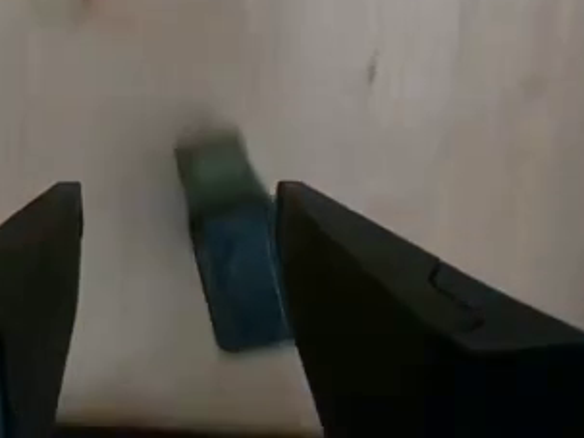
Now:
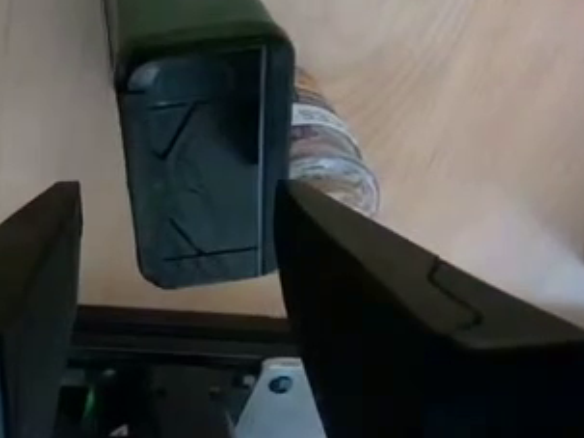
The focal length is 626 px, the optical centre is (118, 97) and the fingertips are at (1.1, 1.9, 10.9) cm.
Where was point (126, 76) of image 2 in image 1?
[198, 221]
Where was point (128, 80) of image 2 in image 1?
[199, 223]
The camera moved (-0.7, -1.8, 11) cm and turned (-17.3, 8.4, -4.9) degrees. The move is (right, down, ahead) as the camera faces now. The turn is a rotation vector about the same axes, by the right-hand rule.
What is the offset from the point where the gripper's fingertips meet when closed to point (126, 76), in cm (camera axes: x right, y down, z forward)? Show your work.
In image 1: (198, 221)
Lens distortion: too large to triangulate
Estimated depth ≈ 10.3 cm
Right of the camera = (x - centre x) · depth / focal length = (126 - 118) · 10.3 / 626 = 0.1 cm
Down from the camera = (y - centre y) · depth / focal length = (76 - 97) · 10.3 / 626 = -0.3 cm
From the fingertips = (right, down, depth) - fingertips = (0.1, -0.3, 10.3) - (1.1, 1.9, 10.9) = (-1.0, -2.2, -0.6) cm
Between the fingers? no
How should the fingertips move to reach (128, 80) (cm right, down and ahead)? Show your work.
In image 1: (199, 223)
Lens distortion: too large to triangulate
Estimated depth ≈ 10.3 cm
Right of the camera = (x - centre x) · depth / focal length = (128 - 118) · 10.3 / 626 = 0.2 cm
Down from the camera = (y - centre y) · depth / focal length = (80 - 97) · 10.3 / 626 = -0.3 cm
From the fingertips = (right, down, depth) - fingertips = (0.2, -0.3, 10.3) - (1.1, 1.9, 10.9) = (-0.9, -2.2, -0.6) cm
Between the fingers? no
